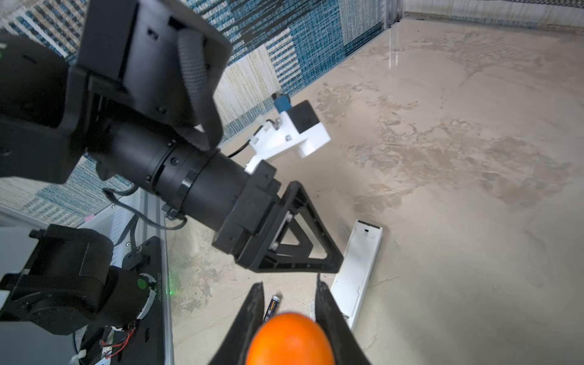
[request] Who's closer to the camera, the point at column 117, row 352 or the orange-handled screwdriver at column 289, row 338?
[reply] orange-handled screwdriver at column 289, row 338
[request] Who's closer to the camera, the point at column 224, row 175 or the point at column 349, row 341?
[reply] point at column 349, row 341
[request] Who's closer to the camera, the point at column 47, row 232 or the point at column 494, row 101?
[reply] point at column 47, row 232
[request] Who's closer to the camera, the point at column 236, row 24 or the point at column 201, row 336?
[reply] point at column 201, row 336
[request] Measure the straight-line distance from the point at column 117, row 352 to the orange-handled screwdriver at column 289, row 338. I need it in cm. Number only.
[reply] 34.0
